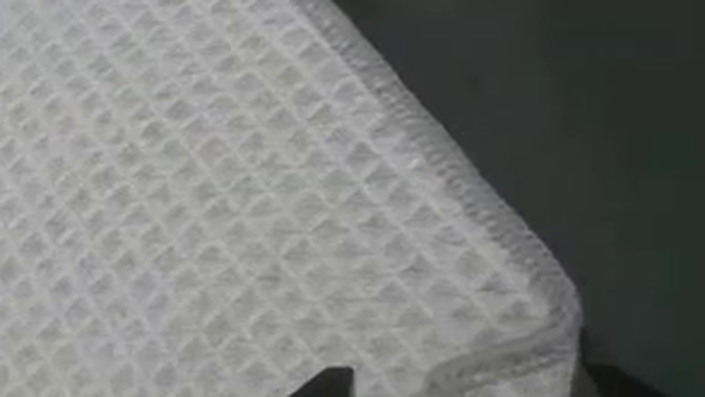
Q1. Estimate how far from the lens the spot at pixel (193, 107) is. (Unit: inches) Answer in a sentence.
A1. It's about 7.4in away.

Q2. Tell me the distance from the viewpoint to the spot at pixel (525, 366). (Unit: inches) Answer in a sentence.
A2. That's 5.6in.

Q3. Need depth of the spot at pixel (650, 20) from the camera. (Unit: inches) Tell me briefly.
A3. Depth: 6.3in.

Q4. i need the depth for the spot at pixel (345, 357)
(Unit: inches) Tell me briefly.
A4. 6.1in or so.

